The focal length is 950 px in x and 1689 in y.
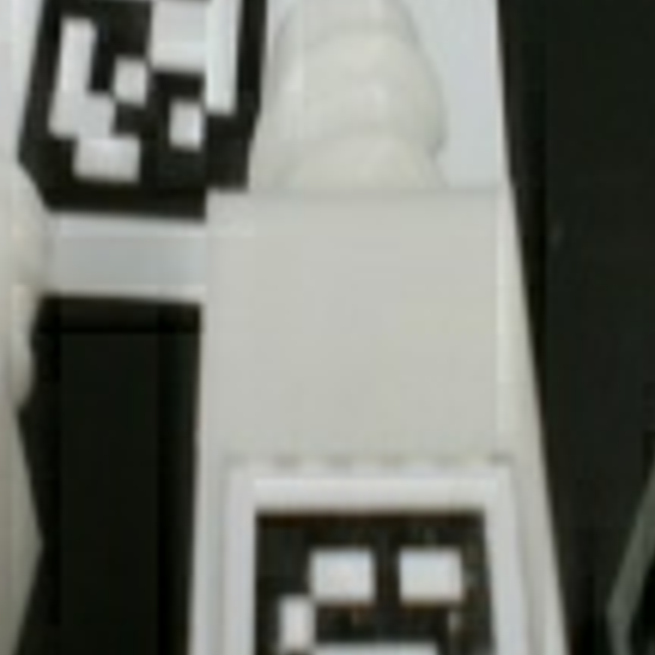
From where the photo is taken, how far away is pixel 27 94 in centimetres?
19.6

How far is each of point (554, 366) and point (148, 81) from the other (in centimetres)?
8.8

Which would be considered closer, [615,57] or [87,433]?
[87,433]

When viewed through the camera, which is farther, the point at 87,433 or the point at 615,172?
the point at 615,172

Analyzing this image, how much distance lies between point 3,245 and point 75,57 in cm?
5.4

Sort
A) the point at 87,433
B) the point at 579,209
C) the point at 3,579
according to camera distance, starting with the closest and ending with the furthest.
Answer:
the point at 3,579 < the point at 87,433 < the point at 579,209

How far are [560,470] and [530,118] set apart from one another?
4.9 centimetres

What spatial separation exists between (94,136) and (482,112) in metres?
0.080

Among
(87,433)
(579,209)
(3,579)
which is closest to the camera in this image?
(3,579)

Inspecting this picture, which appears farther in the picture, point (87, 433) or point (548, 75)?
point (548, 75)

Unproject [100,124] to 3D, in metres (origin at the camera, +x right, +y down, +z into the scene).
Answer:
(-0.046, -0.023, 0.194)

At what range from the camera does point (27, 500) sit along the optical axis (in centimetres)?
14.9

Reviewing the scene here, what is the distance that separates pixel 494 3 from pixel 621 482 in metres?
0.071

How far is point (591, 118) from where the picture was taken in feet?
0.664

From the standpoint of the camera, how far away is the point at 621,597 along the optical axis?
0.517 ft

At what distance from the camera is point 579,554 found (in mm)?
166

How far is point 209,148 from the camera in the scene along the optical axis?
19.3cm

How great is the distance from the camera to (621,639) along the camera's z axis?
158 mm

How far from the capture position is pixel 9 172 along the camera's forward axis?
156 mm

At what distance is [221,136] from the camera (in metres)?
0.194

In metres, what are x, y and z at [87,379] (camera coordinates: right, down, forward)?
(-0.043, 0.005, 0.173)

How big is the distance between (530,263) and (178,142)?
2.81 inches

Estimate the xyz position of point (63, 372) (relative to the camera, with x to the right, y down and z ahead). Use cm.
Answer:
(-4.8, 0.5, 17.3)
